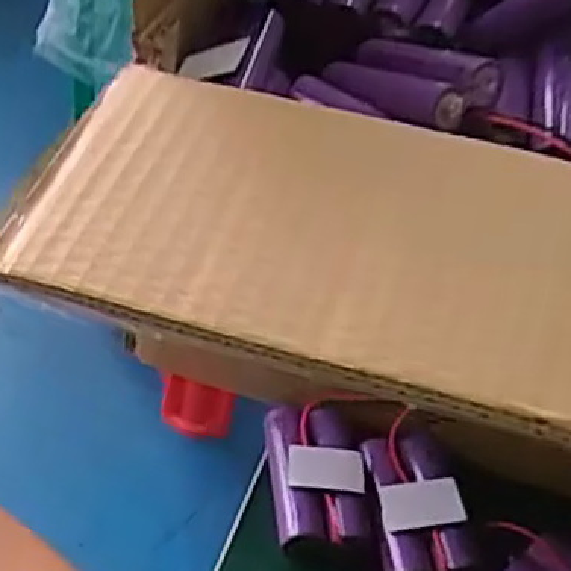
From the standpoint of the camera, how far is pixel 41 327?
1.32m

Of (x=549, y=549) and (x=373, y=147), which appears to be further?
(x=549, y=549)

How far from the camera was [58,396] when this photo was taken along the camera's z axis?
4.499 feet

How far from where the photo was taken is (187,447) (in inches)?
52.79

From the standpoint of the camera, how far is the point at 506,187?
0.938ft

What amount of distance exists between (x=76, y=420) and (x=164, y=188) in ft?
3.76

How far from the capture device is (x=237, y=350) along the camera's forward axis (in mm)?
244

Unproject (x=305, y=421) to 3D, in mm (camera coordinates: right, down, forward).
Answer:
(8, 59, 408)

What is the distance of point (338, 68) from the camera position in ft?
1.26

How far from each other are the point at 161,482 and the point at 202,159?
3.710 ft

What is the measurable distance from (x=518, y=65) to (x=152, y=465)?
3.443 ft

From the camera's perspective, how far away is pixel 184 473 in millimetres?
1349

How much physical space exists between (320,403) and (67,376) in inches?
39.63

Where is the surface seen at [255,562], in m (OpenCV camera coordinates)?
(-0.012, 0.109, 0.363)

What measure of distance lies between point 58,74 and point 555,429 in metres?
1.46

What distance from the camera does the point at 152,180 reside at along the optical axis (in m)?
0.29

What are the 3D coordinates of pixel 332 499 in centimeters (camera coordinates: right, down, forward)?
(1.8, 8.4, 37.0)

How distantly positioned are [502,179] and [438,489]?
0.453ft

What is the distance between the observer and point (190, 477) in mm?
1349
